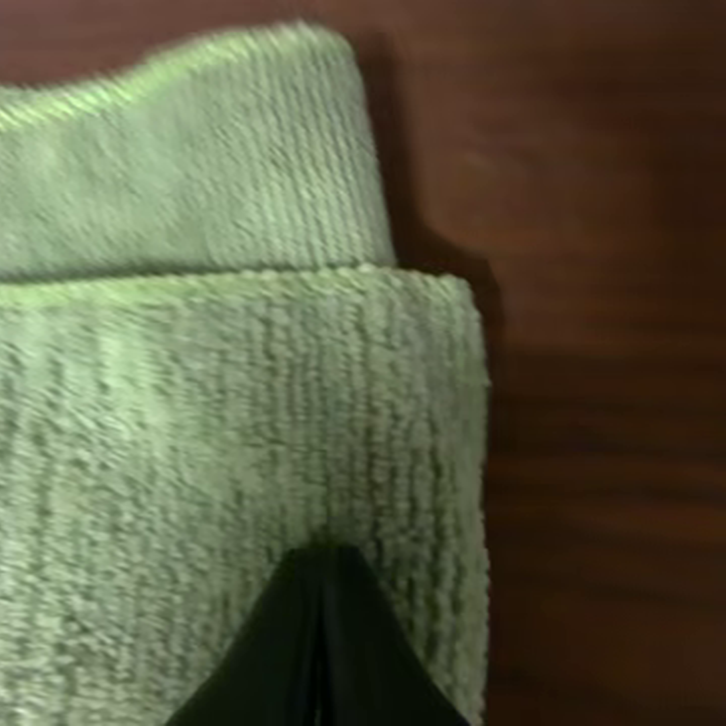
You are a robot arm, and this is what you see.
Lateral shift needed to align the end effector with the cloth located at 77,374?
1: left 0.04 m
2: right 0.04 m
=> 1
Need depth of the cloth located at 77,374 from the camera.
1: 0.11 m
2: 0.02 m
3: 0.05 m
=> 1
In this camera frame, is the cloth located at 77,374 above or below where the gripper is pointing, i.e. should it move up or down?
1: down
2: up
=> 2
